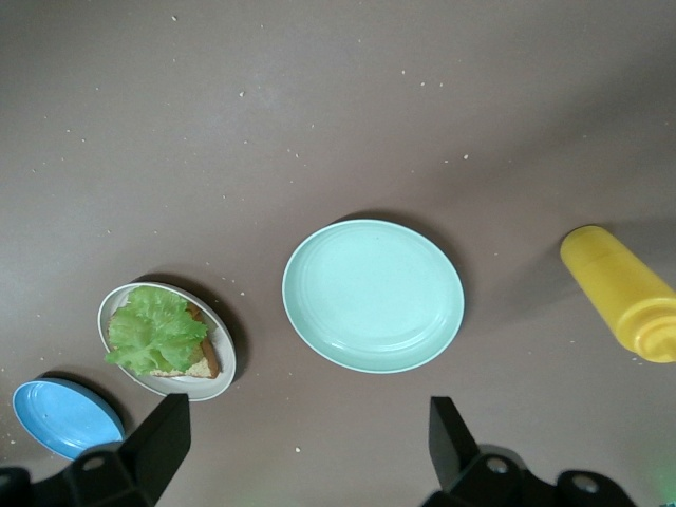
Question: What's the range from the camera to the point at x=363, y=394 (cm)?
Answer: about 55.0 centimeters

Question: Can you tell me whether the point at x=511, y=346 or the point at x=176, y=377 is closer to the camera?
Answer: the point at x=511, y=346

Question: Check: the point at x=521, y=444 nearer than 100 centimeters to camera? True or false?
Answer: true

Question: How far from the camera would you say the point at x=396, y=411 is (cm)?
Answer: about 55.2 centimeters

